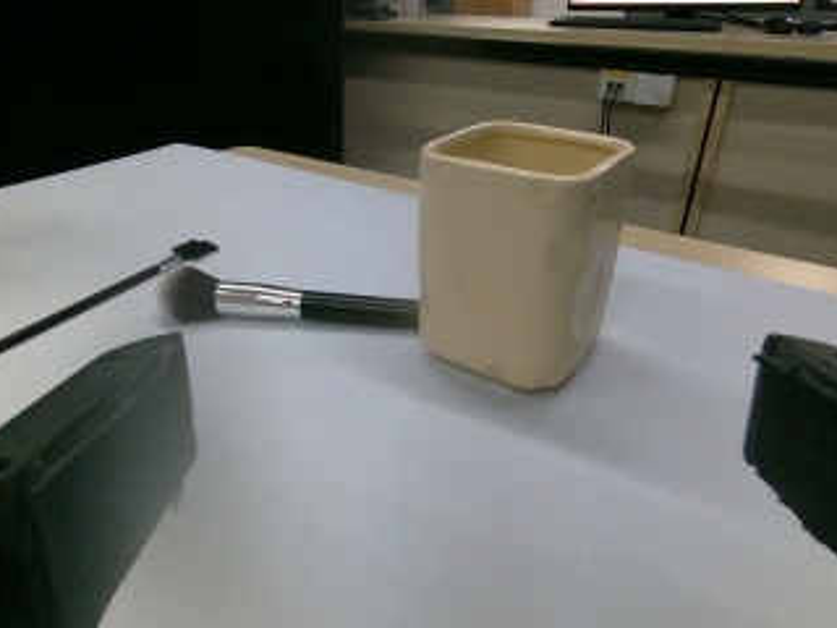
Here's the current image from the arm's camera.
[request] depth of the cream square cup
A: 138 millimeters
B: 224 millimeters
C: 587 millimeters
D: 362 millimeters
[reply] B
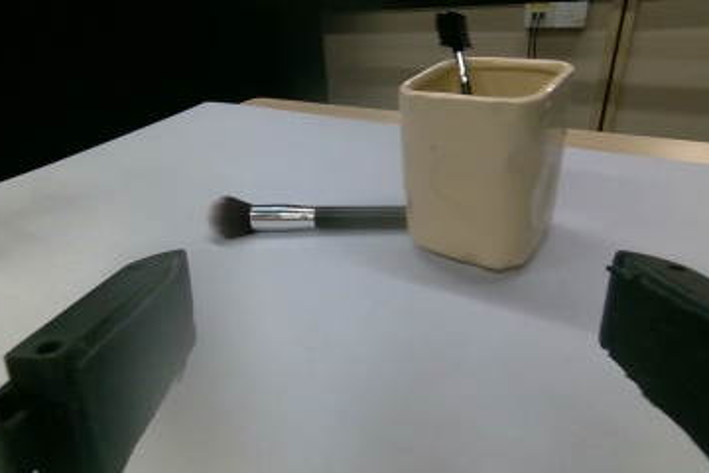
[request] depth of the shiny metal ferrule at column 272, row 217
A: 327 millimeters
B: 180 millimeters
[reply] A
